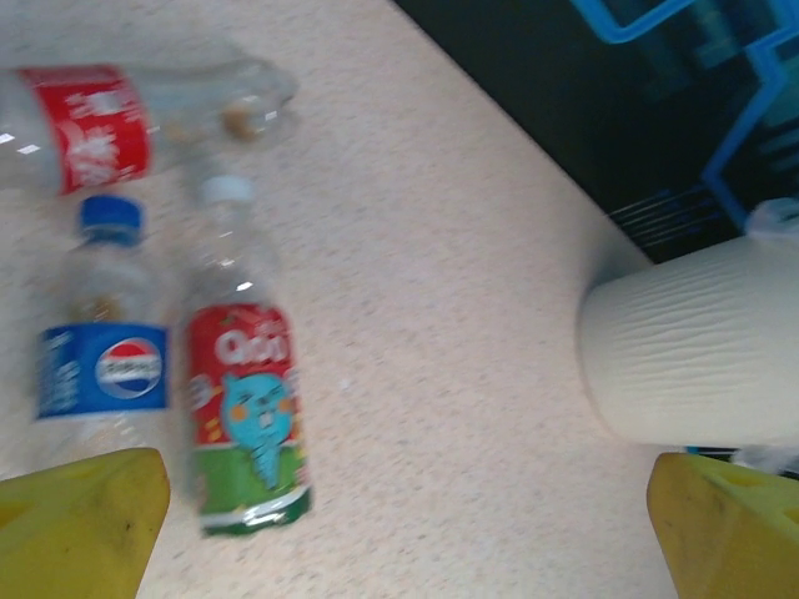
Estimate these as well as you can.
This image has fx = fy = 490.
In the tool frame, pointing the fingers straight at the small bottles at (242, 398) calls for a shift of 8.7 centimetres to the left and 9.1 centimetres down.
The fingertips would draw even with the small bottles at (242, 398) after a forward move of 13.6 centimetres.
